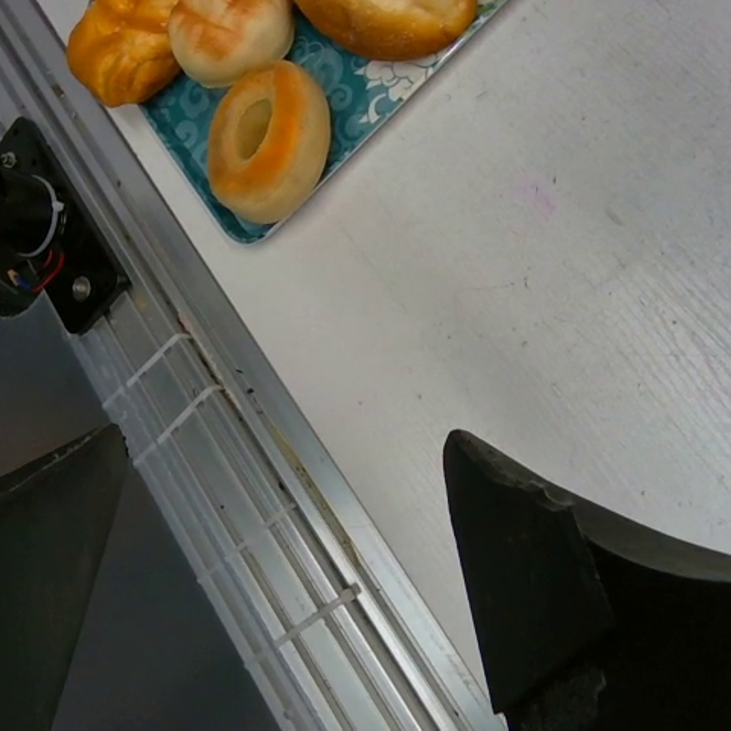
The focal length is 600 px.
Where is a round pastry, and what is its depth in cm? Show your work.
Position in the image: (271, 121)
Opposite edges: (269, 67), (269, 223)
Apparent span = 223 − 67 = 156 px
Actual span ≈ 9.2 cm
Distance from the camera = focal length × actual span ÷ apparent span = 600 × 9.2 ÷ 156 = 35.4 cm
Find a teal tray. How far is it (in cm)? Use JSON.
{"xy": [366, 92], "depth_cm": 36.9}
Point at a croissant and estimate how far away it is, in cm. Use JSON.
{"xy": [119, 52], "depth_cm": 40.1}
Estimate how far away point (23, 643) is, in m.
0.097
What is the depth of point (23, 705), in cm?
9.8
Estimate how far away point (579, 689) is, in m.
0.077
